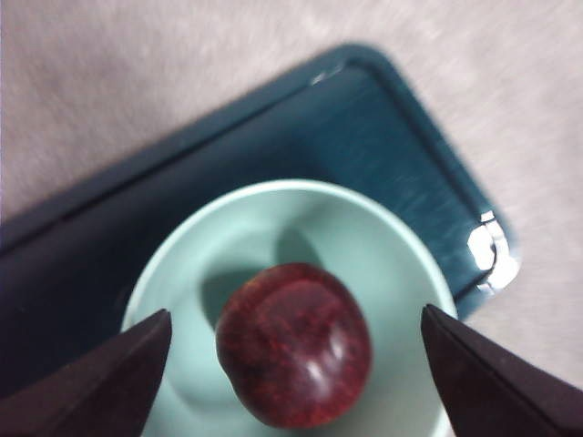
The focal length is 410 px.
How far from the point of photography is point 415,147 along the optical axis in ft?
0.788

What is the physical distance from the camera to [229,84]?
0.223 meters

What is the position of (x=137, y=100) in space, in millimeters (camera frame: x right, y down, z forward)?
(-81, -60, 209)

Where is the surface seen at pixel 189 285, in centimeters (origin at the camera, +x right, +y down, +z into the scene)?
(-4.9, 3.0, 18.9)

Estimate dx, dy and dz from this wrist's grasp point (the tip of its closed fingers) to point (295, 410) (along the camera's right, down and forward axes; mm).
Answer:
(-2, 38, 23)

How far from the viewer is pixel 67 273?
183mm

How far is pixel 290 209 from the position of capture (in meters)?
0.187

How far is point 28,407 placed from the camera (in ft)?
0.243

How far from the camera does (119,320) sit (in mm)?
185

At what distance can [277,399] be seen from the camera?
0.146m

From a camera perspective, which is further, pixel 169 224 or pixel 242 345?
pixel 169 224

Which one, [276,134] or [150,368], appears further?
[276,134]

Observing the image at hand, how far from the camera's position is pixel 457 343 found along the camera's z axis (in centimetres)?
9.8

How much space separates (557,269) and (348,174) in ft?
0.468

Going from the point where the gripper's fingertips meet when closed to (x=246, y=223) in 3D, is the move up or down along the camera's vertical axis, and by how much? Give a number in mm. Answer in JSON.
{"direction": "up", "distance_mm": 28}

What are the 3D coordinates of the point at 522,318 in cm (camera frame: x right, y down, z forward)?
(12.8, 5.7, 23.8)

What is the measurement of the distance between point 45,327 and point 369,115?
192 mm

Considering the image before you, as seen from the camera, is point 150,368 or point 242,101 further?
point 242,101

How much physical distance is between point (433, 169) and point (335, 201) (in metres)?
0.094

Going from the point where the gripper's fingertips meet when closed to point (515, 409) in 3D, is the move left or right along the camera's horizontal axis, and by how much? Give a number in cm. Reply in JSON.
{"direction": "right", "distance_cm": 4.0}

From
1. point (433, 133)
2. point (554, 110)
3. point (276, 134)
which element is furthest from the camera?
point (554, 110)

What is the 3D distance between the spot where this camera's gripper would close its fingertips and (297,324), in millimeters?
26

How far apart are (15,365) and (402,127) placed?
0.728 ft

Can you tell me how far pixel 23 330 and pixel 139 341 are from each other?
0.108 meters

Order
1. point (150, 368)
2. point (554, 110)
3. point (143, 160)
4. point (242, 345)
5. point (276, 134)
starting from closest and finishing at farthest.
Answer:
point (150, 368) → point (242, 345) → point (143, 160) → point (276, 134) → point (554, 110)

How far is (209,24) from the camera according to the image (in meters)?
0.228

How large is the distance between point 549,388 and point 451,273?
15.6 cm
